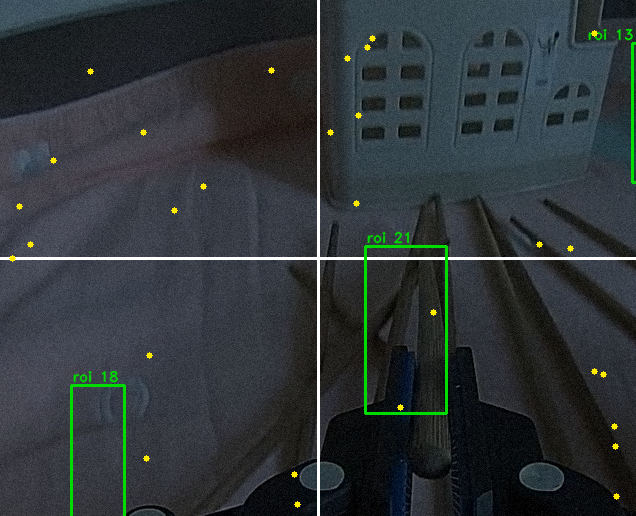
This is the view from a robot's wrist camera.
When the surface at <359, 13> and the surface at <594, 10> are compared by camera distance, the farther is the surface at <594, 10>.
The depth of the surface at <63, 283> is 0.322 metres.
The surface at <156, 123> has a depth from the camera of 0.410 metres.
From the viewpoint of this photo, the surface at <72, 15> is 0.389 metres away.
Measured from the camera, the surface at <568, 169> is 0.373 metres away.
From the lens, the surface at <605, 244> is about 0.319 metres away.
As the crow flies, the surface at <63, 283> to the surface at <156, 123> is 0.149 metres.
